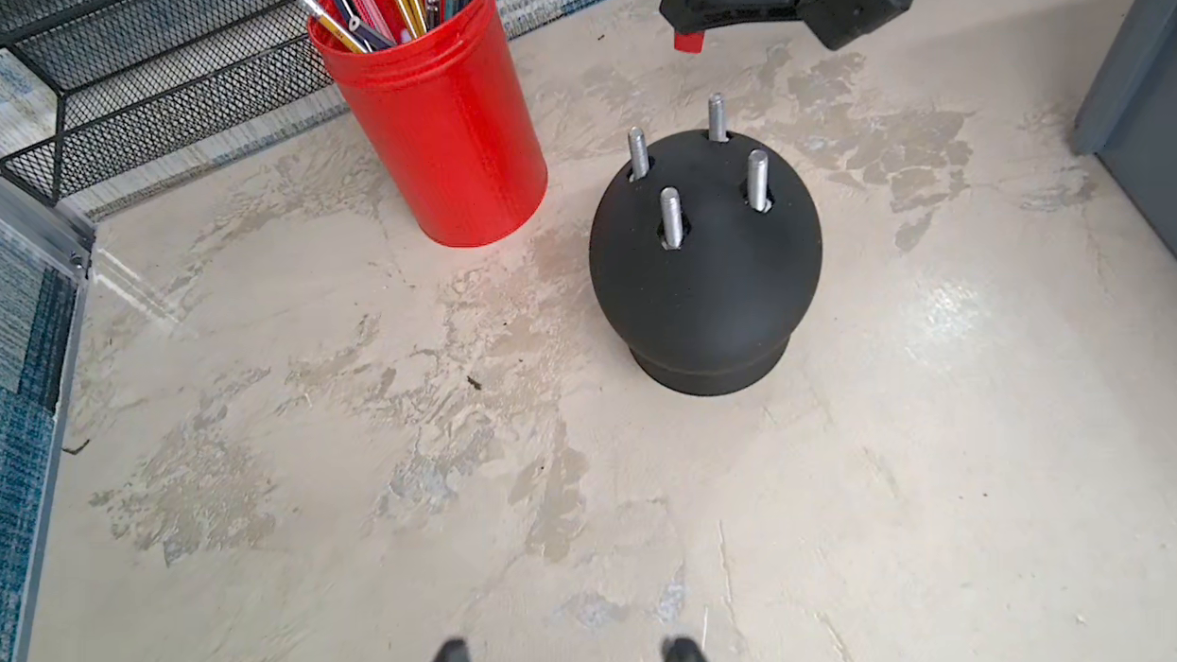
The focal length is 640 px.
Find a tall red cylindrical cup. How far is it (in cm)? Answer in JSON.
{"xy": [436, 99], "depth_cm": 35.7}
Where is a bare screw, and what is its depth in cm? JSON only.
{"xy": [669, 194], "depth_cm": 26.3}
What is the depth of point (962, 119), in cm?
41.8
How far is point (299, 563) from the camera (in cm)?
35.4
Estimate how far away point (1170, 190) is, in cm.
33.3
